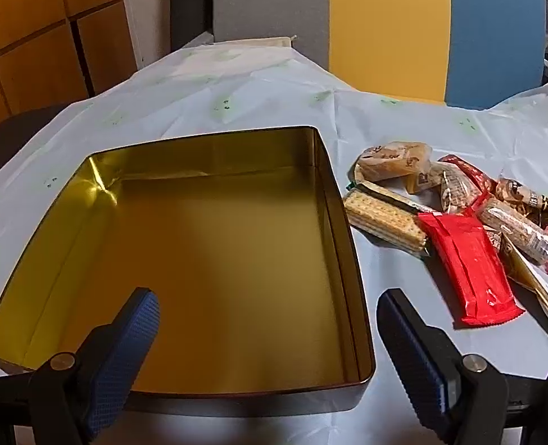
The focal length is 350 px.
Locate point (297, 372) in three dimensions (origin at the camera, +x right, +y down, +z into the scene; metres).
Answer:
(0.016, 0.106, 0.228)

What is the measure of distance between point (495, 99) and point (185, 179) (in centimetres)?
101.7

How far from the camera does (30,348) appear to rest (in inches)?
9.24

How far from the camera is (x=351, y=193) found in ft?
1.080

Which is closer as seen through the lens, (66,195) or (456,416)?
(456,416)

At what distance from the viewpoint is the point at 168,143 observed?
1.223ft

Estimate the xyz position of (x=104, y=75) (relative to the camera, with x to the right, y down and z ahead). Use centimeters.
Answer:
(-68.2, -58.1, 118.0)

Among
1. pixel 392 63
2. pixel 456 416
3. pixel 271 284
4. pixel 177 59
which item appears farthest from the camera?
pixel 392 63

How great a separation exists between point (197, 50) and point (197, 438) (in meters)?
0.923

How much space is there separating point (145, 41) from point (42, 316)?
4.700 feet

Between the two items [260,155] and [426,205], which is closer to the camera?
[426,205]

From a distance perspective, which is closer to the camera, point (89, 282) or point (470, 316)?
point (470, 316)

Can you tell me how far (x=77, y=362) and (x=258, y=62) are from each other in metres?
0.735

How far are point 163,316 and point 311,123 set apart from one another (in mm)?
325

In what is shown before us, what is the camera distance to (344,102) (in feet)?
1.628

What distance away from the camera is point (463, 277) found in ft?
0.798

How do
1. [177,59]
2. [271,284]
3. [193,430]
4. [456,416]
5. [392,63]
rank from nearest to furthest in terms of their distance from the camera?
1. [456,416]
2. [193,430]
3. [271,284]
4. [177,59]
5. [392,63]

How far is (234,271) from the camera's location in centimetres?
29.8

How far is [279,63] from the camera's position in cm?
64.1

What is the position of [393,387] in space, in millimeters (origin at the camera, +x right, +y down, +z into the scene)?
(82, 115, 209)

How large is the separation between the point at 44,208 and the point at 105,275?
177 millimetres

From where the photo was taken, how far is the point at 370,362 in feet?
0.562

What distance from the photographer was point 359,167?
0.366 meters
